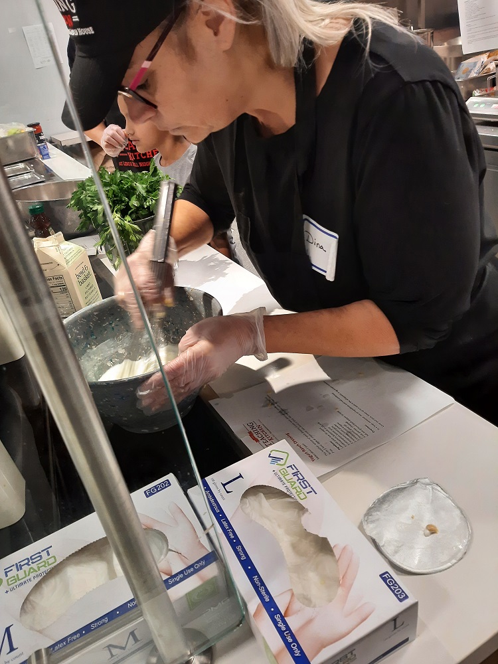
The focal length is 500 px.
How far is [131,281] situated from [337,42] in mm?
694

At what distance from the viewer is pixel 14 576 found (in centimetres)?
57

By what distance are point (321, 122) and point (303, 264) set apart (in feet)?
0.93

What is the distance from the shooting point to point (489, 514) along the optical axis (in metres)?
0.69

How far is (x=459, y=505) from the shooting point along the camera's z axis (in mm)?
710

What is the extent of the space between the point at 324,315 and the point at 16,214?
71 cm

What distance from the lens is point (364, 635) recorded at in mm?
516

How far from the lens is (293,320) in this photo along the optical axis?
0.96 metres

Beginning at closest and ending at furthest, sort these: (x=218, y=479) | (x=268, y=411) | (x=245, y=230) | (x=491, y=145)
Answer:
1. (x=218, y=479)
2. (x=268, y=411)
3. (x=245, y=230)
4. (x=491, y=145)

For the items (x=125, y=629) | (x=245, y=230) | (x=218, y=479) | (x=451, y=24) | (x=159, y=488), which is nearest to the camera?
(x=125, y=629)

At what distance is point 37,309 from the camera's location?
31 cm

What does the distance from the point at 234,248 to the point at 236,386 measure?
1532mm

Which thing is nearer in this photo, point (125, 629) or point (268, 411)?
point (125, 629)

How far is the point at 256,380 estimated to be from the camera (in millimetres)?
1035

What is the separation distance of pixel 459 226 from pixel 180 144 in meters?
0.75

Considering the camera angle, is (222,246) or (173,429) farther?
(222,246)

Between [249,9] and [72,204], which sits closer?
[249,9]

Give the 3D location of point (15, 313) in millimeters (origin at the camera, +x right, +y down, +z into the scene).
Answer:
(-143, -11, 307)

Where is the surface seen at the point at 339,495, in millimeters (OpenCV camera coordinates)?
(137, 246, 756)

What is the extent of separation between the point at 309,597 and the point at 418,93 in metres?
0.73

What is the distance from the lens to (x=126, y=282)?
1.41 ft

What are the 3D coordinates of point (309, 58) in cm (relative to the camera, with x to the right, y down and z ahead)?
(11, -48, 88)

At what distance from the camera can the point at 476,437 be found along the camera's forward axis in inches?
32.0
